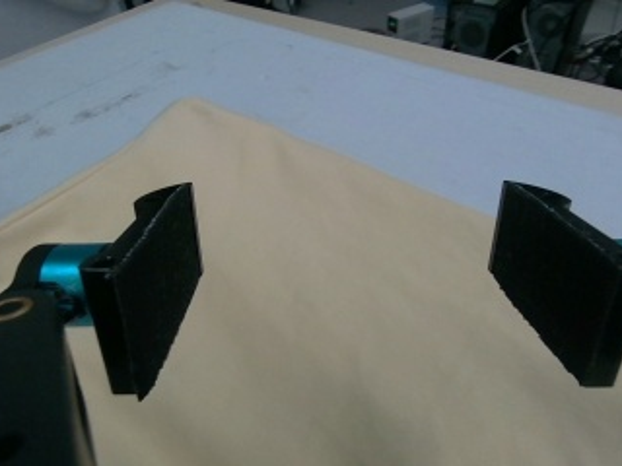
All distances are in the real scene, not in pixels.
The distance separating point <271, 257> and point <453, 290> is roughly 0.10 meters.
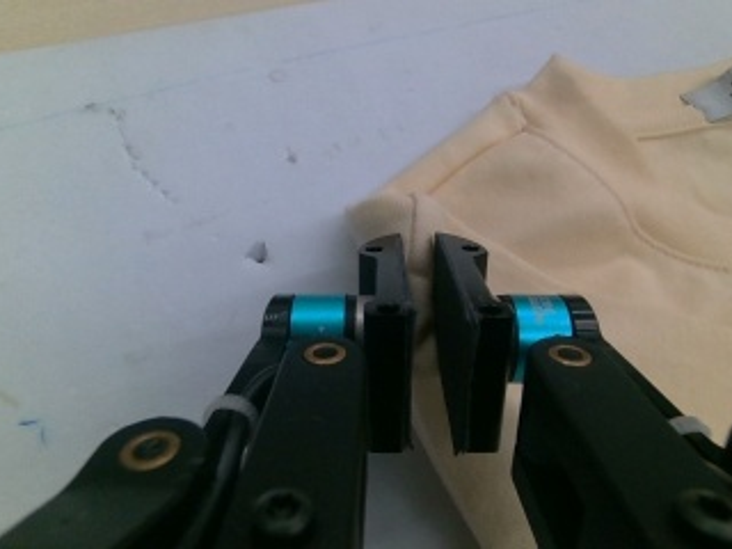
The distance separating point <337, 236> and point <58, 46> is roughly 0.11 meters.
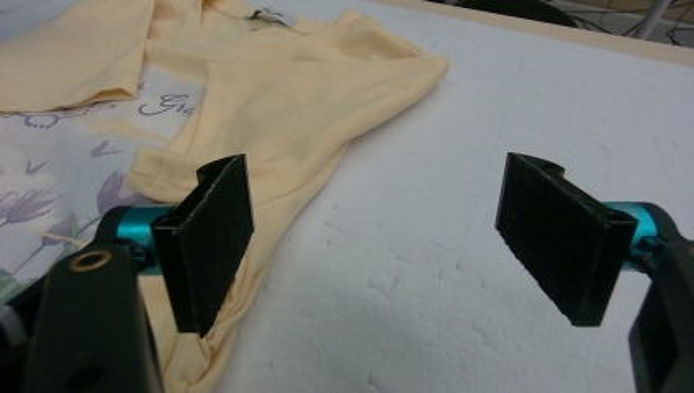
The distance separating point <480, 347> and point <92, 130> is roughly 0.25 meters.
